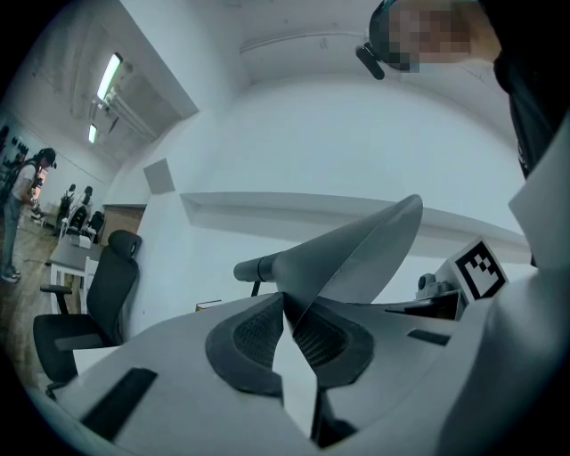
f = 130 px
(1) Is pixel (x=234, y=237) out past 70 inches from the camera? (yes/no)
Solution: No.
(2) What's the z-distance of pixel (x=177, y=205) from the camera?
Solution: 26.8 inches.
(3) Compute the depth of pixel (x=193, y=265) in camera coordinates.
Solution: 26.8 inches.
(4) distance camera pixel (x=321, y=118)
Solution: 24.9 inches.
(5) How far is pixel (x=234, y=237) to pixel (x=248, y=224)?
Solution: 4.0 inches.
(6) Range to pixel (x=248, y=224)?
Solution: 27.1 inches.
(7) Distance of pixel (x=237, y=220) from the lens?
Solution: 28.1 inches.
